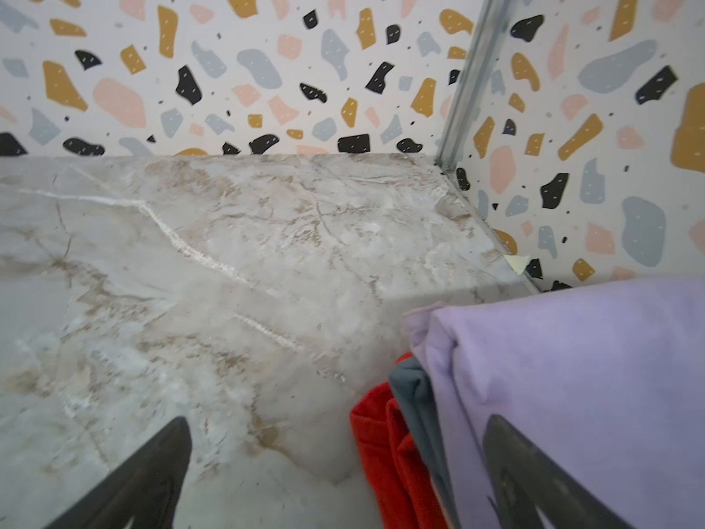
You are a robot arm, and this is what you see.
What's the distance to the grey shirt seen at x=413, y=393 from the camera position? Approximately 17.7 centimetres
How much larger is the depth of the spot at pixel x=287, y=388 than that of the spot at pixel x=475, y=376? Approximately 7.1 centimetres
How much distance separates the camera from the red shirt seen at x=379, y=440? Approximately 18.9 centimetres
Is the spot at pixel x=530, y=223 more in the foreground than the spot at pixel x=128, y=357? No
Which of these two is further from the camera: the spot at pixel x=505, y=484, the spot at pixel x=78, y=472? The spot at pixel x=78, y=472
Need depth of the spot at pixel x=226, y=378 from the camera. Approximately 21.6 centimetres
What's the as-the-crow-flies distance from the spot at pixel x=78, y=472 to the spot at pixel x=475, y=376? Approximately 23.1 centimetres
